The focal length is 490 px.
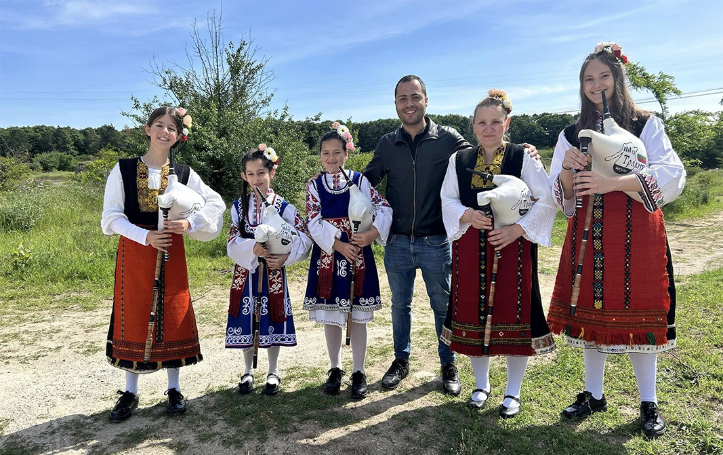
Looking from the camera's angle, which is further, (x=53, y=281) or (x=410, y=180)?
(x=53, y=281)

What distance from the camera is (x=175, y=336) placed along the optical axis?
2.89m

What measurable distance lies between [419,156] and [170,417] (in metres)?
2.22

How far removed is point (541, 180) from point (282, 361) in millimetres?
2330

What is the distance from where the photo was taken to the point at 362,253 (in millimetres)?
3088

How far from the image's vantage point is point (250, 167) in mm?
3086

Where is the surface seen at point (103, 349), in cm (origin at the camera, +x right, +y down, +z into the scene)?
(-220, 104, 413)

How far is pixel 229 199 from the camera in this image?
982 cm

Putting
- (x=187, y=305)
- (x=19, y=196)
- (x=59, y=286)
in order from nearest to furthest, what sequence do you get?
(x=187, y=305) → (x=59, y=286) → (x=19, y=196)

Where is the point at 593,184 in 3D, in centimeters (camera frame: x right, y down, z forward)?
(115, -22, 241)

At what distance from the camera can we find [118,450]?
8.38 feet

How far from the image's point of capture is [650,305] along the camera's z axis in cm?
247

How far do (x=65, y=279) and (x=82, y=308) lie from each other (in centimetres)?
114

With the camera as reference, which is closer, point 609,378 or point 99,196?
point 609,378

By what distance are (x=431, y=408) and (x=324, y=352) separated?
124 cm

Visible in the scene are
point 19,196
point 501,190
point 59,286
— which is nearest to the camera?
point 501,190

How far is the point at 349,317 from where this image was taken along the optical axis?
3078mm

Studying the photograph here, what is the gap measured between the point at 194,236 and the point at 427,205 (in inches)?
58.2

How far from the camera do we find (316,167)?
11.3 meters

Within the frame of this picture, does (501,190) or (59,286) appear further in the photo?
(59,286)

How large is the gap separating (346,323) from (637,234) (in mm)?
1731

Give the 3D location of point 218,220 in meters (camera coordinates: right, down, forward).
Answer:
(-0.90, -0.05, 3.06)

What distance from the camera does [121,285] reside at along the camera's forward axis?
2.88 m
